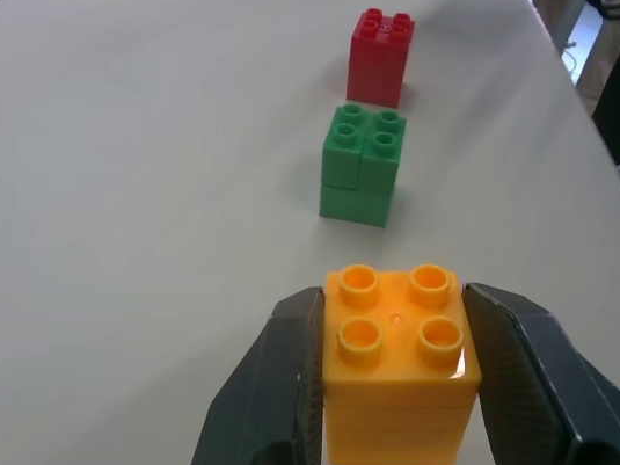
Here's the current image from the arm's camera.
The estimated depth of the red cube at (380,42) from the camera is 231 millimeters.
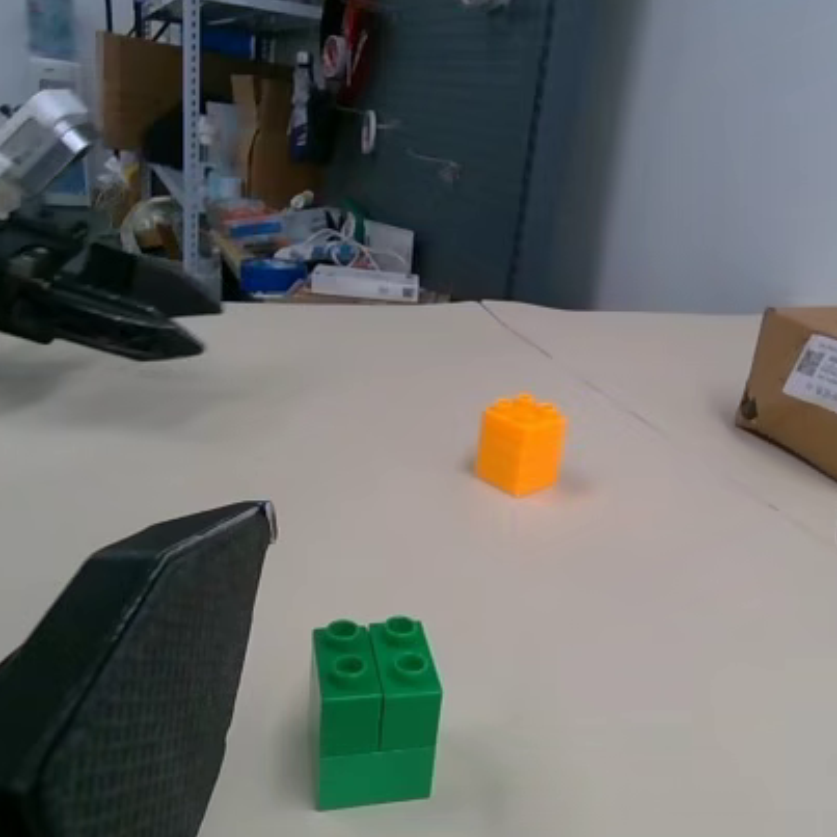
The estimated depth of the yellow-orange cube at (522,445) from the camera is 401 millimeters.
